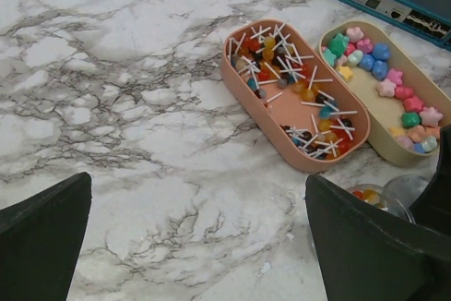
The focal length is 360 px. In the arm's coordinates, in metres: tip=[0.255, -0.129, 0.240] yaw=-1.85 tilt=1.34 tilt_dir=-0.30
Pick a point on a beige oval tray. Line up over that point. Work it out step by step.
Beige oval tray: pixel (386, 110)
Spot straight below the gripper: (179, 262)
Gap right in the picture ≈ 0.250 m
Gap up in the picture ≈ 0.184 m
Picture right, in the arm's axes = (cos(yaw), sin(yaw)) = (cos(-1.85), sin(-1.85)) = (-0.276, -0.961)
Picture up, in the arm's axes = (-sin(yaw), cos(yaw)) = (0.961, -0.276)
Move = gap right × picture right + gap up × picture up = 0.250 × (-0.276, -0.961) + 0.184 × (0.961, -0.276) = (0.108, -0.291) m
Target = tip + move = (0.255, -0.129) + (0.108, -0.291) = (0.363, -0.420) m
Length of the move = √(0.108² + (-0.291)²) = 0.310 m
Lined up to begin with (within 0.02 m)? 0.310 ≥ 0.02, so no
